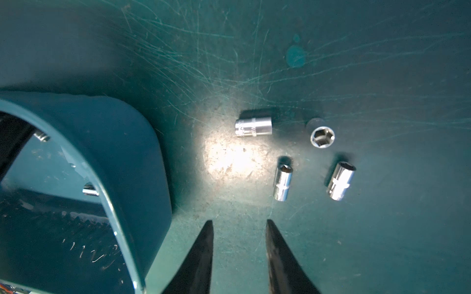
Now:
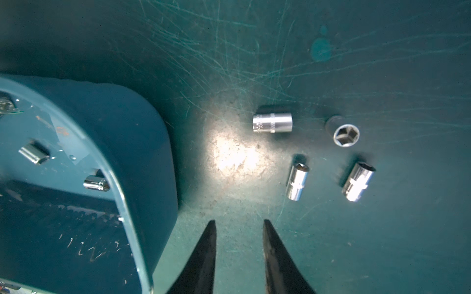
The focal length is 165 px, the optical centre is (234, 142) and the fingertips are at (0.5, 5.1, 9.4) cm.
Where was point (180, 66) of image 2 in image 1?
[166, 77]
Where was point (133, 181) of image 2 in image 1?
[121, 188]
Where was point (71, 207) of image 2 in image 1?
[73, 213]
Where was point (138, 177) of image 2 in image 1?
[126, 183]
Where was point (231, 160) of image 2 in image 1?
[219, 163]
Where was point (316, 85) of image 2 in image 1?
[294, 89]
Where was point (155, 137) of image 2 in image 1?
[144, 145]
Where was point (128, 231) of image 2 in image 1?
[117, 234]
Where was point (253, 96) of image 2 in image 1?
[236, 102]
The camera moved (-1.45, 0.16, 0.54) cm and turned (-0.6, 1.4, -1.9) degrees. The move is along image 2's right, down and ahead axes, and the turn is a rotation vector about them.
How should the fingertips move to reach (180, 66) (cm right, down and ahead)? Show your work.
Match in image 1: (166, 77)
Lens distortion: small
Corrected for the turn = (166, 77) rotated by (0.6, -1.4, 1.9) degrees = (163, 72)
Shift in x = 163 − 180 = -17 px
Pixels from centre = 163 − 234 = -71 px
Depth = (focal length × move right − pixels from centre × move ahead) ÷ shift = (165 × (-1.45) − (-71) × 0.54) ÷ (-17) = (-239.25 − (-38.34)) ÷ (-17) = -200.91 ÷ (-17) = 11.8 cm
Right of the camera ≈ -3.8 cm
Down from the camera ≈ -5.0 cm
Offset = (right, down, depth) − fingertips = (-3.8, -5.0, 11.8) − (0.5, 5.1, 9.4) = (-4.3, -10.1, 2.4) cm
Would the fingertips close on that exact spot? no
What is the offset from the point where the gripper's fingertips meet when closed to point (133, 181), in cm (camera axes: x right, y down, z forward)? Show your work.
Match in image 1: (121, 188)
Lens distortion: small
Corrected for the turn = (121, 188) rotated by (0.6, -1.4, 1.9) degrees = (114, 183)
Shift in x = 114 − 133 = -19 px
Pixels from centre = 114 − 234 = -120 px
Depth = (focal length × move right − pixels from centre × move ahead) ÷ shift = (165 × (-1.45) − (-120) × 0.54) ÷ (-19) = (-239.25 − (-64.8)) ÷ (-19) = -174.45 ÷ (-19) = 9.2 cm
Right of the camera = (x − centre x) × depth ÷ focal length = (133 − 234) × 9.2 ÷ 165 = -5.6 cm
Down from the camera = (y − centre y) × depth ÷ focal length = (181 − 142) × 9.2 ÷ 165 = 2.2 cm
Offset = (right, down, depth) − fingertips = (-5.6, 2.2, 9.2) − (0.5, 5.1, 9.4) = (-6.1, -2.9, -0.2) cm
Would the fingertips close on that exact spot? no
